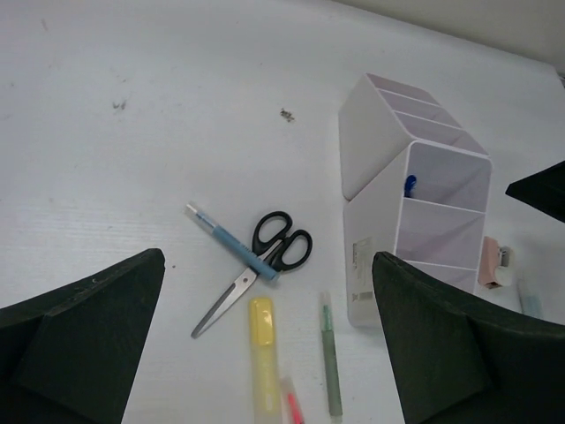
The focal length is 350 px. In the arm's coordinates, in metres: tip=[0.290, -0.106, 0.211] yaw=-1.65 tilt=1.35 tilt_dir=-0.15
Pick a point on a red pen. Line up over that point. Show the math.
Red pen: at (287, 388)
Going straight down, the gripper lands at: (205, 324)
Error right in the picture ≈ 0.079 m
Error up in the picture ≈ -0.053 m
Picture right, in the arm's axes = (cos(yaw), sin(yaw)) = (cos(-1.65), sin(-1.65)) = (-0.079, -0.997)
Picture up, in the arm's axes = (-sin(yaw), cos(yaw)) = (0.997, -0.079)
Move = error right × picture right + error up × picture up = 0.079 × (-0.079, -0.997) + (-0.053) × (0.997, -0.079) = (-0.059, -0.075) m
Target = tip + move = (0.290, -0.106) + (-0.059, -0.075) = (0.231, -0.181) m
Distance to move = √((-0.059)² + (-0.075)²) = 0.095 m
Lined up already (within 0.02 m)? 0.095 ≥ 0.02, so no
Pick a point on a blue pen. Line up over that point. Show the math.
Blue pen: at (203, 220)
Going straight down, the gripper lands at: (205, 324)
Error right in the picture ≈ -0.013 m
Error up in the picture ≈ 0.100 m
Picture right, in the arm's axes = (cos(yaw), sin(yaw)) = (cos(-1.65), sin(-1.65)) = (-0.079, -0.997)
Picture up, in the arm's axes = (-sin(yaw), cos(yaw)) = (0.997, -0.079)
Move = error right × picture right + error up × picture up = -0.013 × (-0.079, -0.997) + 0.100 × (0.997, -0.079) = (0.101, 0.005) m
Target = tip + move = (0.290, -0.106) + (0.101, 0.005) = (0.391, -0.101) m
Distance to move = √(0.101² + 0.005²) = 0.101 m
Lined up already (within 0.02 m)? 0.101 ≥ 0.02, so no
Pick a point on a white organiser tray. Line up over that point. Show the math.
White organiser tray: at (433, 229)
Going straight down, the gripper lands at: (205, 324)
Error right in the picture ≈ 0.213 m
Error up in the picture ≈ 0.095 m
Picture right, in the arm's axes = (cos(yaw), sin(yaw)) = (cos(-1.65), sin(-1.65)) = (-0.079, -0.997)
Picture up, in the arm's axes = (-sin(yaw), cos(yaw)) = (0.997, -0.079)
Move = error right × picture right + error up × picture up = 0.213 × (-0.079, -0.997) + 0.095 × (0.997, -0.079) = (0.078, -0.220) m
Target = tip + move = (0.290, -0.106) + (0.078, -0.220) = (0.368, -0.326) m
Distance to move = √(0.078² + (-0.220)²) = 0.233 m
Lined up already (within 0.02 m)? 0.233 ≥ 0.02, so no
